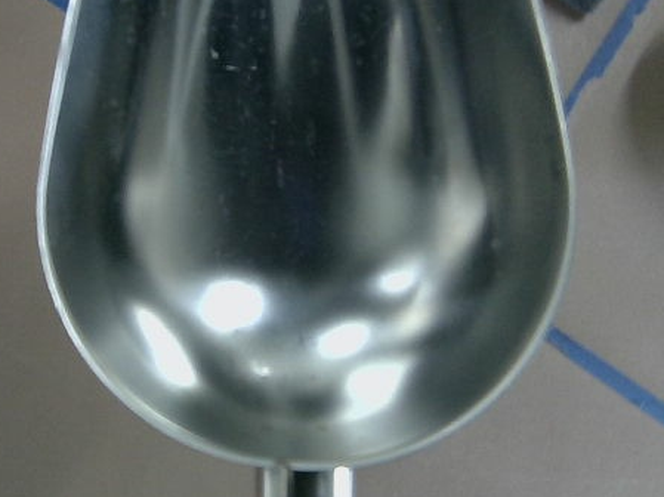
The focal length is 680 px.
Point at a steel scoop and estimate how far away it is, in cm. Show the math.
Pixel: (305, 184)
Endpoints: (40, 232), (568, 232)
Size in the image = 568 − 40 = 528 px
True size ≈ 11.5 cm
Depth = focal length × true size / size in the image = 680 × 11.5 / 528 = 14.8 cm
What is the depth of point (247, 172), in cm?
15.4
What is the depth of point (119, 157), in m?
0.152
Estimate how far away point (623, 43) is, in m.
0.376
